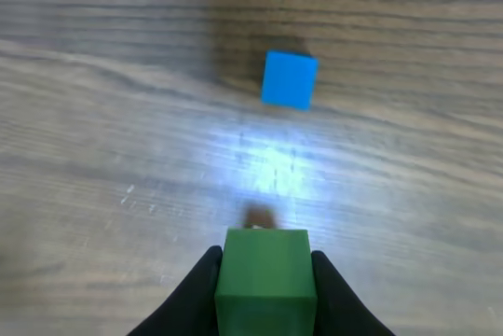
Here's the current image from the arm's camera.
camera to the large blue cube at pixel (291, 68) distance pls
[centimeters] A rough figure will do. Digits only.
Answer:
16
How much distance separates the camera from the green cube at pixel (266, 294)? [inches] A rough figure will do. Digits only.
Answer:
3
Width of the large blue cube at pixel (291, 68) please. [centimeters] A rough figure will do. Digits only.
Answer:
3
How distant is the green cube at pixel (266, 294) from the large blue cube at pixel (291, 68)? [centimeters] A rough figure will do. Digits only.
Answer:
12
